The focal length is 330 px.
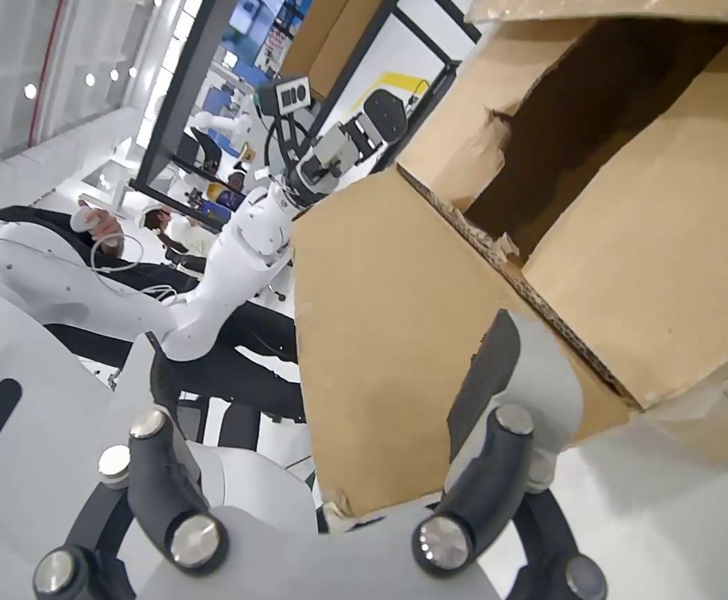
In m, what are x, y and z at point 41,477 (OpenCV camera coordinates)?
(-0.274, 0.152, 0.250)

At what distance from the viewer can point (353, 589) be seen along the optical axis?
2.04 inches

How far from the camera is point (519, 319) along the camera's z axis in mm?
96

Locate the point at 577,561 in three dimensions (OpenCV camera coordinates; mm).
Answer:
(42, 52, 66)

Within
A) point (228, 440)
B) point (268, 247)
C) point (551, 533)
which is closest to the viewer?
point (551, 533)

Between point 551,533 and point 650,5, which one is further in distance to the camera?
point 650,5

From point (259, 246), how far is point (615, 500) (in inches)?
19.27

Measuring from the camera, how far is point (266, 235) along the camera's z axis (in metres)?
0.501

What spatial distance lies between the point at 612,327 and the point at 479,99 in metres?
0.181

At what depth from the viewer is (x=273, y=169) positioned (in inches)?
17.47

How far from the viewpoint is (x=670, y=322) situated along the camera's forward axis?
0.117m

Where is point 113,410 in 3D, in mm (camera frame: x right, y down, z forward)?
(-66, 30, 82)

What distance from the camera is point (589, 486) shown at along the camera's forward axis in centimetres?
25.0

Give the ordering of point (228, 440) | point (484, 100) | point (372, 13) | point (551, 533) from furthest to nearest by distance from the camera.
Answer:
point (228, 440)
point (372, 13)
point (484, 100)
point (551, 533)

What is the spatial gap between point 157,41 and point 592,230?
585.1 centimetres

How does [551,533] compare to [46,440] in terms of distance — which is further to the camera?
[46,440]

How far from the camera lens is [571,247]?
0.153 meters

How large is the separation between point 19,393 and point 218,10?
83.8 cm

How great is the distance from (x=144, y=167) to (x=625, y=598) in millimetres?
1040

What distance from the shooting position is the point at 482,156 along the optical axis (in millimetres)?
222

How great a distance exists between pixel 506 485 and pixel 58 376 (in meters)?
0.394

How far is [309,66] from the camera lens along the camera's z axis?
762 millimetres
